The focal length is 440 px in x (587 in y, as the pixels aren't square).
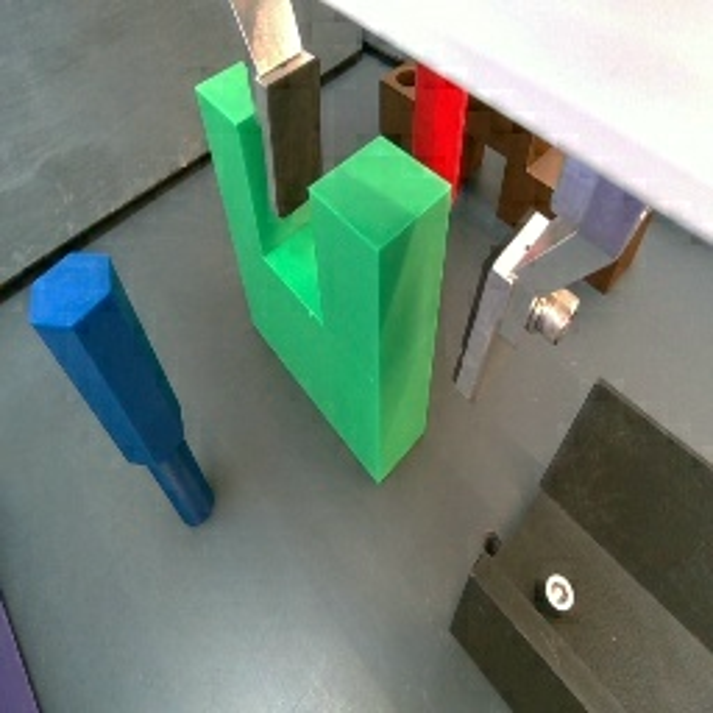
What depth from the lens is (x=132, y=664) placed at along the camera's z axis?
16.1 centimetres

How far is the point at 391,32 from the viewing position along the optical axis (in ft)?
0.25

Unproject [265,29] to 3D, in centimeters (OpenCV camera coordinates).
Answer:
(-2.7, -8.2, 14.3)

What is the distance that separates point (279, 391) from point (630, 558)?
0.16 meters

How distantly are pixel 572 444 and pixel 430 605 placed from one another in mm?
73

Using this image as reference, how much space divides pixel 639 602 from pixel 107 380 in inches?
7.32

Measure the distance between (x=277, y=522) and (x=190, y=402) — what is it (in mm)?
68

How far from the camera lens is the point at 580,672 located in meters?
0.11

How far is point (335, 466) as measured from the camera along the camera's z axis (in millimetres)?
196

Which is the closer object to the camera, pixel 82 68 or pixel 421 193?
pixel 421 193

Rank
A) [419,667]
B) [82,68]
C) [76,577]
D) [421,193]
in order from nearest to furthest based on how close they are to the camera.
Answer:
1. [421,193]
2. [419,667]
3. [76,577]
4. [82,68]

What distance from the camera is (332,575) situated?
0.17 metres

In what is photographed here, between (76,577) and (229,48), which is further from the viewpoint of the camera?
(229,48)

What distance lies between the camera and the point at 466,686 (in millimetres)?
152

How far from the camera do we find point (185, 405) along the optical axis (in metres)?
0.22

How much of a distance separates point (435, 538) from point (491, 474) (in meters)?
0.03

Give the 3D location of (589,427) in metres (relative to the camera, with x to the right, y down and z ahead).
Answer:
(0.092, 0.020, 0.166)

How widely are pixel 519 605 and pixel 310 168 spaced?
0.456 feet

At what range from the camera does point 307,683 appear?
0.15 m

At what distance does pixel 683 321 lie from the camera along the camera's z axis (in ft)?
0.73

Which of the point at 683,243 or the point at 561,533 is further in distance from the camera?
the point at 683,243

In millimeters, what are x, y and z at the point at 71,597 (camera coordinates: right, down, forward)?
(-112, 72, 174)

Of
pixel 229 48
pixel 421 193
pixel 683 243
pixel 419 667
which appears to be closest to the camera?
pixel 421 193
